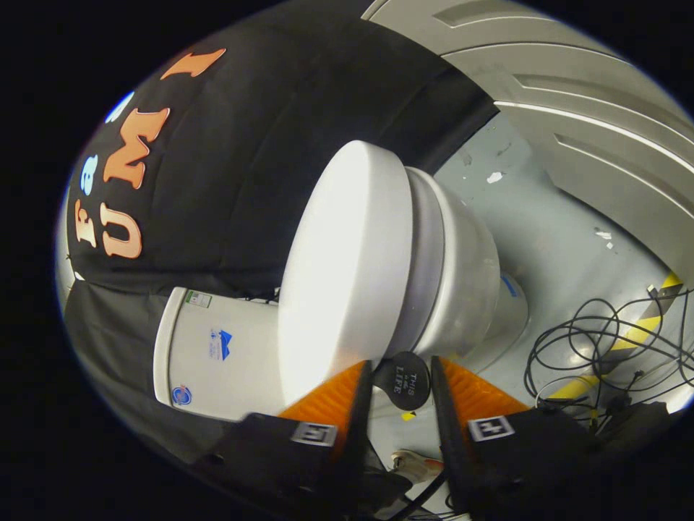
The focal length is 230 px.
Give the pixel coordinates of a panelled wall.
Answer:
(601, 130)

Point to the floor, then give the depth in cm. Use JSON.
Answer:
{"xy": [559, 239], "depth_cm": 38.7}

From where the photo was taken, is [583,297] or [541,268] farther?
[541,268]

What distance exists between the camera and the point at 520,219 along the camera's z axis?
0.514m

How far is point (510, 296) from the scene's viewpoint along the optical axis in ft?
1.244

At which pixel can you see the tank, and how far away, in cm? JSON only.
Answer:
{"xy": [215, 354], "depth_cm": 43.5}

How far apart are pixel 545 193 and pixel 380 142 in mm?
750

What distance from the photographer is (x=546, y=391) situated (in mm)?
280

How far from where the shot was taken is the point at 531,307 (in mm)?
412

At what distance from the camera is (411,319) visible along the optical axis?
0.513 feet

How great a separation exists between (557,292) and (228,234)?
1309 millimetres

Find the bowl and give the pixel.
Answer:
(461, 279)

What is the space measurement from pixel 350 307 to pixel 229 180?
1.009 metres

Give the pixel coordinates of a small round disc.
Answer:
[403, 379]

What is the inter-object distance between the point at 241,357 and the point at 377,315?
18.79 inches

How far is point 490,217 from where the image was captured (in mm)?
615

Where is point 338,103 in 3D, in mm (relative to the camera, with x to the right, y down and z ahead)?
(-84, -737, 752)

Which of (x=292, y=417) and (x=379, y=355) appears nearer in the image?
(x=292, y=417)

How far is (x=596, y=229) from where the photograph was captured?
0.957 ft

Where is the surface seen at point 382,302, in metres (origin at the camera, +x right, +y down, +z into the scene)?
(0.022, 0.031, 0.144)

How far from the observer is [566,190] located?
32.6 cm

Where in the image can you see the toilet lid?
(345,267)

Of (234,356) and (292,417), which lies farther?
(234,356)
